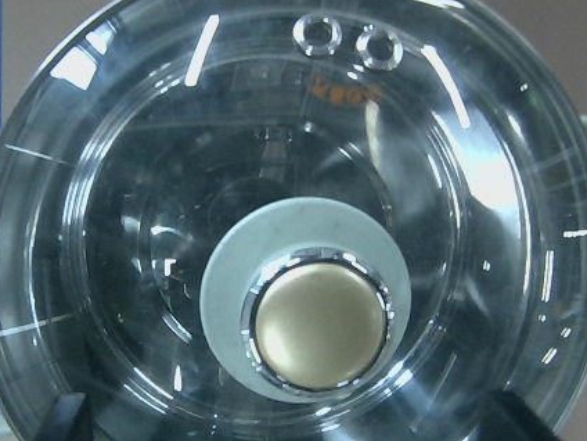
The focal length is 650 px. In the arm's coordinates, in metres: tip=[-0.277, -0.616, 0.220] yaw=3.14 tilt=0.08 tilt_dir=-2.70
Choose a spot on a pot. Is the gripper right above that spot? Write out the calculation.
Pot: at (291, 210)
Spot straight below the gripper: (271, 371)
Offset right in the image ~ 0.010 m
Offset up in the image ~ 0.044 m
Image right, in the arm's axes = (cos(yaw), sin(yaw)) = (cos(3.14), sin(3.14)) = (-1.000, 0.002)
Image up, in the arm's axes = (-sin(yaw), cos(yaw)) = (-0.002, -1.000)
Move = offset right * image right + offset up * image up = 0.010 * (-1.000, 0.002) + 0.044 * (-0.002, -1.000) = (-0.010, -0.044) m
Goal = tip + move = (-0.277, -0.616) + (-0.010, -0.044) = (-0.287, -0.660) m
Distance to move = sqrt((-0.010)**2 + (-0.044)**2) = 0.045 m
Lined up (within 0.02 m)? 0.045 >= 0.02, so no
